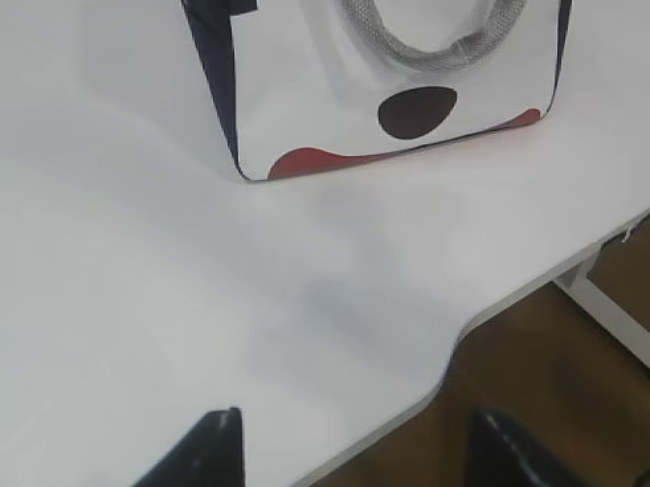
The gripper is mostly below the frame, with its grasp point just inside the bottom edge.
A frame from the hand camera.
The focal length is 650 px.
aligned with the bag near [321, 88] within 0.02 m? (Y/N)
N
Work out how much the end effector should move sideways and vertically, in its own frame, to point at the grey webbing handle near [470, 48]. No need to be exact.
7 cm right and 7 cm up
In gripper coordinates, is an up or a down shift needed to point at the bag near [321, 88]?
up
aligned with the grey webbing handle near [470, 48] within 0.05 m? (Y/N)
N
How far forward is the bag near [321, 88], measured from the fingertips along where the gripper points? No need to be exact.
33 cm
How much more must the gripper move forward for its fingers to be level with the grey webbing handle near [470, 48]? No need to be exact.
32 cm
